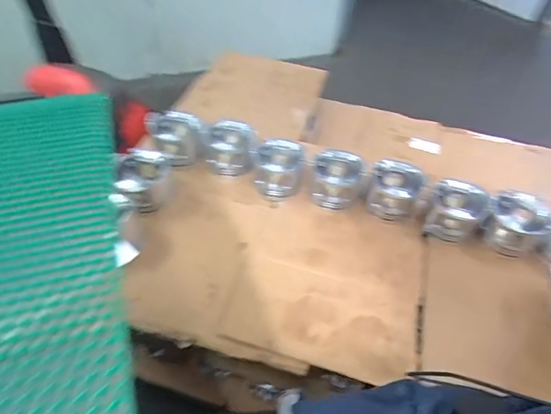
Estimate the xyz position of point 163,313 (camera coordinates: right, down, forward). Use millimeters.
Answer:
(-194, 186, 645)

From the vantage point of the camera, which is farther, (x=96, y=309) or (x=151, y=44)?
(x=151, y=44)

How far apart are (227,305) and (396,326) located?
297 millimetres

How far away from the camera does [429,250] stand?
29.37 inches

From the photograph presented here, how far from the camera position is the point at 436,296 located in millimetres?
699

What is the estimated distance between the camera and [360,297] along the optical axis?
676 mm

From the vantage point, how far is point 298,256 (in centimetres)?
72.8

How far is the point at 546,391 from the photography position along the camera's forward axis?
59.7 centimetres

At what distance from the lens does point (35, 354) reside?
24.0 cm

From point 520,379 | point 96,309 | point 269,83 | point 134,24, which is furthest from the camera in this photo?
point 134,24

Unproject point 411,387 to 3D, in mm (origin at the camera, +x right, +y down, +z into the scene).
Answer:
(147, 196, 402)

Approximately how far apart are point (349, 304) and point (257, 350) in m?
0.185

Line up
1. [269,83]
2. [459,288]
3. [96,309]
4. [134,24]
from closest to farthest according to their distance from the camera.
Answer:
[96,309] → [459,288] → [269,83] → [134,24]

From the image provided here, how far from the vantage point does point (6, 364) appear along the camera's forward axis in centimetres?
23.3

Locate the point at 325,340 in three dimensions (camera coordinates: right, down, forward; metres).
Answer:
(0.082, 0.219, 0.608)

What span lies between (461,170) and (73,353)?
134.7 centimetres

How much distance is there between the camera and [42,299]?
268 millimetres

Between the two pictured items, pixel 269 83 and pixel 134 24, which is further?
pixel 134 24

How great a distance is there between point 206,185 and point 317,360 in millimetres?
430

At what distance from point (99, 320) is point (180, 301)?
40.3 cm

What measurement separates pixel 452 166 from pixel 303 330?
94.4cm

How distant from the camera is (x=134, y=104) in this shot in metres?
1.003

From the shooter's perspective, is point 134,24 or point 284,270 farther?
point 134,24
